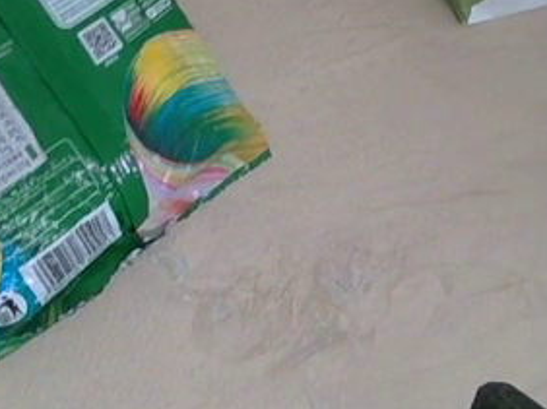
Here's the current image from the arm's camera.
Could you tell me how far apart point <286, 307> and point <464, 26> really are?
Answer: Looks like 182mm.
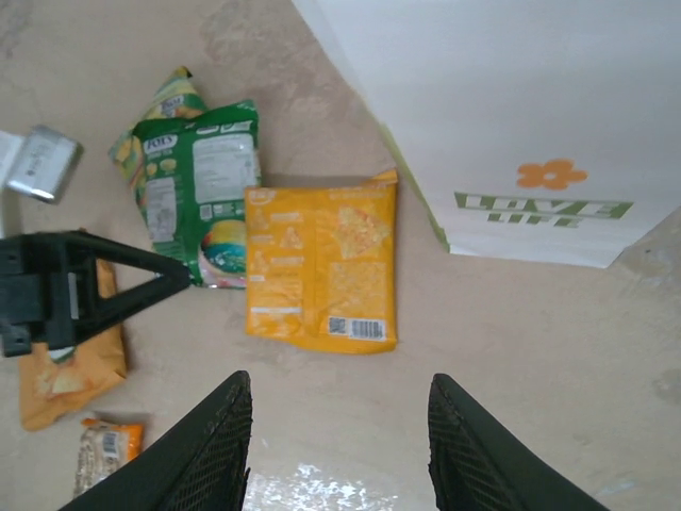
Could you tell me how far apart point <630, 154> and point <158, 188> really are?
Answer: Looks like 377mm.
